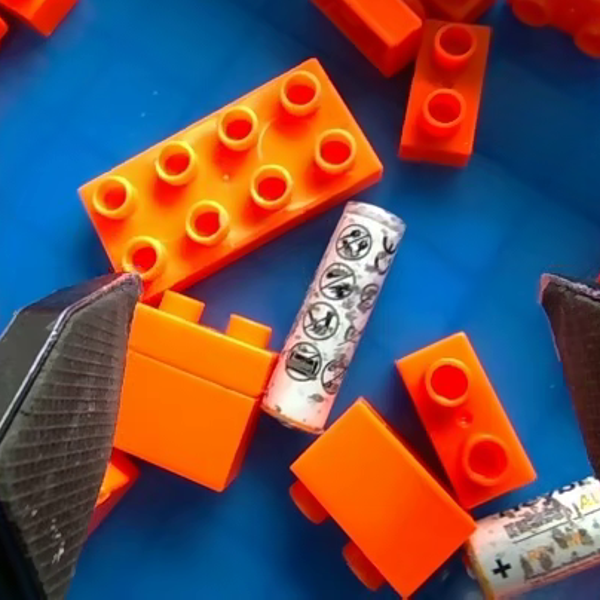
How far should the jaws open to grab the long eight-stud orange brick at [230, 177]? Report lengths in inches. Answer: Approximately 1.3 in.
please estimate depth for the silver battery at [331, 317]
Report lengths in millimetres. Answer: Approximately 122 mm.
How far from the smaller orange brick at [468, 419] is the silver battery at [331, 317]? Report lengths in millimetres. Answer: Approximately 34 mm.
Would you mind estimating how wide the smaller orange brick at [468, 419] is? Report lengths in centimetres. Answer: Approximately 1.6 cm.
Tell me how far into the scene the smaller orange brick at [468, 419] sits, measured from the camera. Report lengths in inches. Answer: Approximately 4.6 in.
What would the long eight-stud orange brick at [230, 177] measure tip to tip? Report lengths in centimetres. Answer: Approximately 6.4 cm.
